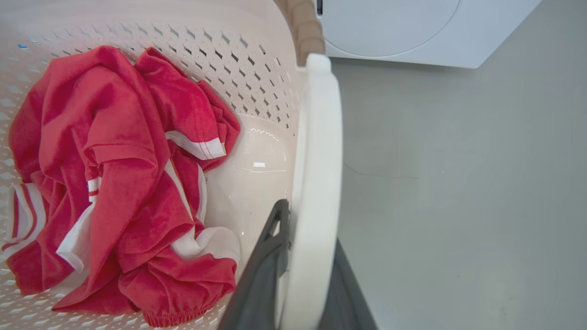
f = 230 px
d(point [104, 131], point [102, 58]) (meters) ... 0.056
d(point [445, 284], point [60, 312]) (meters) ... 0.301
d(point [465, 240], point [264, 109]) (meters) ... 0.198
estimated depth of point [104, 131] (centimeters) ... 15.0
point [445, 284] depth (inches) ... 7.2
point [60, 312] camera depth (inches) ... 6.3
